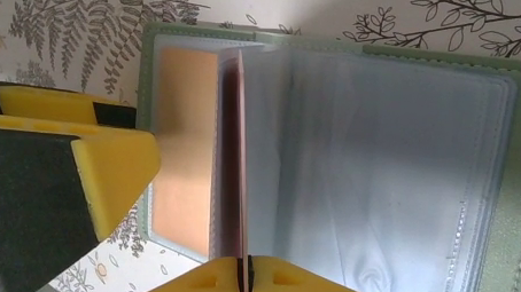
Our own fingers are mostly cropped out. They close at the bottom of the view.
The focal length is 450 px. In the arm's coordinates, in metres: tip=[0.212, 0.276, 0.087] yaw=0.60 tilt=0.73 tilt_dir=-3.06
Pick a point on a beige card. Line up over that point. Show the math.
Beige card: pixel (184, 144)
Going straight down, the gripper lands at: (375, 195)
Gap right in the picture ≈ -0.079 m
Gap up in the picture ≈ 0.012 m
Picture right, in the arm's axes = (cos(yaw), sin(yaw)) = (cos(0.60), sin(0.60)) = (0.825, 0.565)
Picture up, in the arm's axes = (-sin(yaw), cos(yaw)) = (-0.565, 0.825)
Move = gap right × picture right + gap up × picture up = -0.079 × (0.825, 0.565) + 0.012 × (-0.565, 0.825) = (-0.072, -0.035) m
New position = tip + move = (0.212, 0.276) + (-0.072, -0.035) = (0.140, 0.241) m
Distance to move = √((-0.072)² + (-0.035)²) = 0.080 m
Lined up to begin with (within 0.02 m)? 0.080 ≥ 0.02, so no
